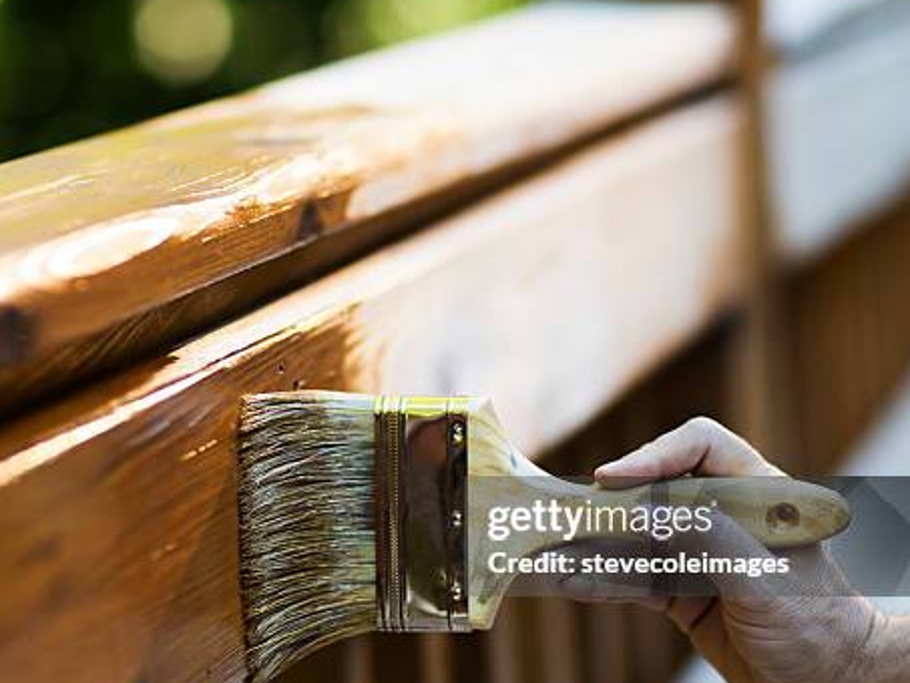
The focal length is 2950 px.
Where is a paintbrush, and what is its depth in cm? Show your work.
Location: (426, 513)
Endpoints: (240, 525), (842, 501)
Size in pixels = sqrt((842 - 240)^2 + (525 - 501)^2) = 602 px
Actual size: about 19.6 cm
Depth = focal length * actual size / size in pixels = 2950 * 19.6 / 602 = 96.0 cm
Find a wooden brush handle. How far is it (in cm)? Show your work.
Location: (728, 495)
Endpoints: (471, 535), (840, 499)
Size in pixels = sqrt((840 - 471)^2 + (535 - 499)^2) = 371 px
Actual size: about 11.9 cm
Depth = focal length * actual size / size in pixels = 2950 * 11.9 / 371 = 94.6 cm
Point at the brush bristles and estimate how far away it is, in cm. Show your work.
Location: (306, 525)
Endpoints: (298, 659), (314, 392)
Size in pixels = sqrt((314 - 298)^2 + (659 - 392)^2) = 267 px
Actual size: about 8.8 cm
Depth = focal length * actual size / size in pixels = 2950 * 8.8 / 267 = 97.2 cm
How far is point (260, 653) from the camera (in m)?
0.98
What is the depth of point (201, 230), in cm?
92.4
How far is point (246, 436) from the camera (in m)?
0.96
